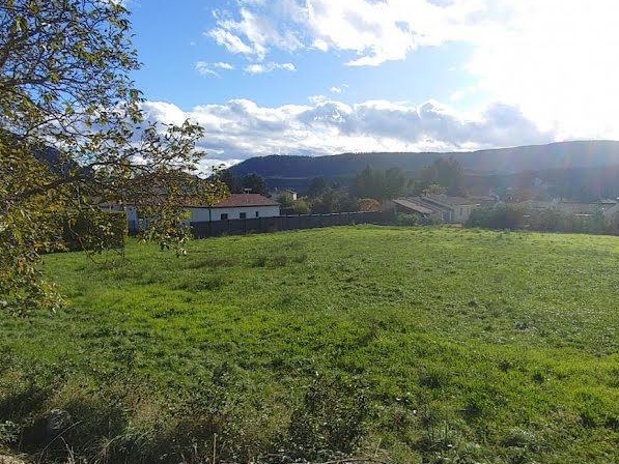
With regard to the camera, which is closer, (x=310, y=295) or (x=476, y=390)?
(x=476, y=390)

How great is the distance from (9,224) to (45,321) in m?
8.66

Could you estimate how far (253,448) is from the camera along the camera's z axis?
15.4 ft

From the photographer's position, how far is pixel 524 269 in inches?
698

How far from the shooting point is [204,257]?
21327mm

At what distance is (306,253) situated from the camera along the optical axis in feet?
72.5

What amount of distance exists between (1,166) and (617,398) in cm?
835

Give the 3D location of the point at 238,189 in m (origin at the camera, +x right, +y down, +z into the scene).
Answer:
(-10.81, -6.57, 68.70)

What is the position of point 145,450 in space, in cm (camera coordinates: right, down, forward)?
(-183, 245, 495)

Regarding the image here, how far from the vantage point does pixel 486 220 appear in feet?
144

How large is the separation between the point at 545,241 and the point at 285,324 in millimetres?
23385

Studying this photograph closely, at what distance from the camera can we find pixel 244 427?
498cm

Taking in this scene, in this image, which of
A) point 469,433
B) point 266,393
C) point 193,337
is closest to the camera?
point 469,433

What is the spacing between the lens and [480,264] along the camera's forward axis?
62.3 feet

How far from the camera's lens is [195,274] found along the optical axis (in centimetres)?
1700

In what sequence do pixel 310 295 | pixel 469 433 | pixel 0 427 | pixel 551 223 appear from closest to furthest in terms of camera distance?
pixel 0 427 → pixel 469 433 → pixel 310 295 → pixel 551 223

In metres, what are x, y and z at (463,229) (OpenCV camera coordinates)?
(13.37, -0.19, 38.22)

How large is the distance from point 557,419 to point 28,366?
820 centimetres

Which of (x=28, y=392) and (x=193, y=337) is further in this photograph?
(x=193, y=337)

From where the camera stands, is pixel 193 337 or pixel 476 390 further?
pixel 193 337

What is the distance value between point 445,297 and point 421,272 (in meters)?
3.83

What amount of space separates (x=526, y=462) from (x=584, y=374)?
3568 mm

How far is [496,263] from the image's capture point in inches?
756
